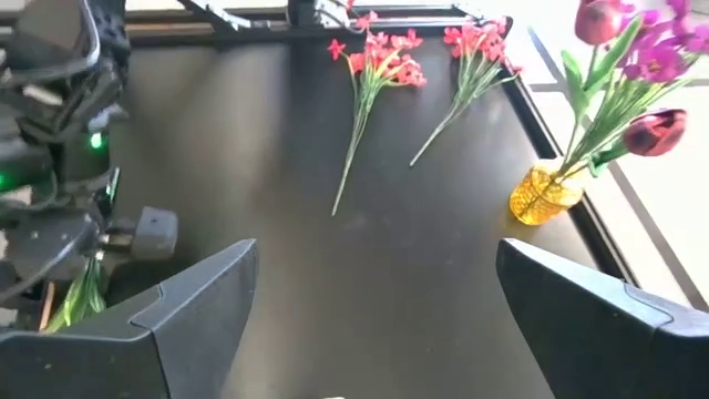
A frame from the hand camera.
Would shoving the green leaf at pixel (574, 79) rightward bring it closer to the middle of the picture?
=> No.
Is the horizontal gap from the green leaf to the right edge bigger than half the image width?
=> No.
